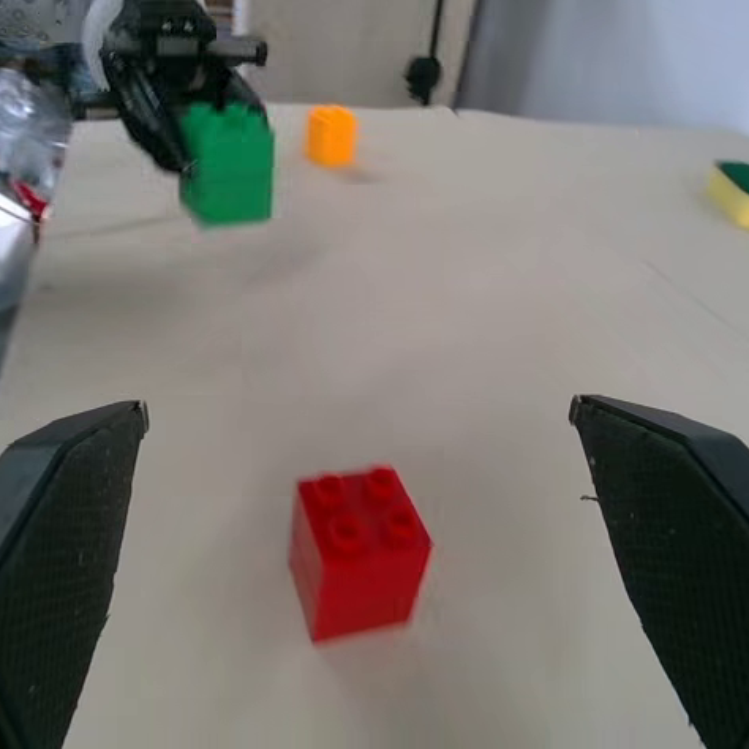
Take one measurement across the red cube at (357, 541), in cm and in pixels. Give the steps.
Physical size: about 4.7 cm
Edges: (343, 475), (376, 627)
Apparent size = sqrt((376 - 343)^2 + (627 - 475)^2) = 156 px
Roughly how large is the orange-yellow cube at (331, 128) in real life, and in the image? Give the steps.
Physical size: about 4.9 cm
Edges: (331, 106), (331, 166)
Apparent size = 166 - 106 = 60 px
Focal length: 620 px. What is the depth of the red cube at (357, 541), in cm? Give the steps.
Distance from the camera = focal length * physical size / apparent size = 620 * 4.7 / 156 = 18.7 cm
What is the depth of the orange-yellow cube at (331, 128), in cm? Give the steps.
Distance from the camera = focal length * physical size / apparent size = 620 * 4.9 / 60 = 50.6 cm
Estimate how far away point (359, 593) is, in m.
0.18
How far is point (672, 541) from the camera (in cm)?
7.5
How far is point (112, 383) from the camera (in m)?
0.28
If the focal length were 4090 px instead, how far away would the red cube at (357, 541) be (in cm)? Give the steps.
Distance from the camera = focal length * physical size / apparent size = 4090 * 4.7 / 156 = 123.2 cm
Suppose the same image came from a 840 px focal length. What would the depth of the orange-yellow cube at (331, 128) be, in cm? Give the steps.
Distance from the camera = focal length * physical size / apparent size = 840 * 4.9 / 60 = 68.6 cm
